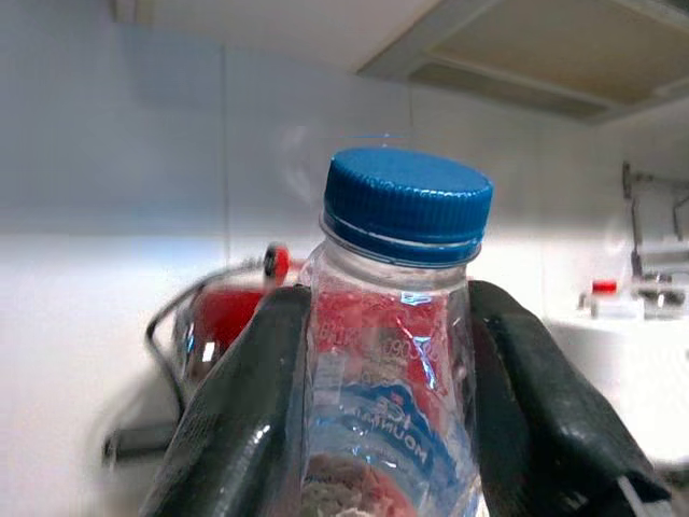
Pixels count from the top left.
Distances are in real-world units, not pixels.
What distance is there between the point at (8, 360) and the point at (34, 464)? 9.1 centimetres
depth of the point at (419, 344) 7.5 centimetres
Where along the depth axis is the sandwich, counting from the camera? Not in the image
What depth would a depth sensor at the camera report for the blue screw cap? 6.6 centimetres
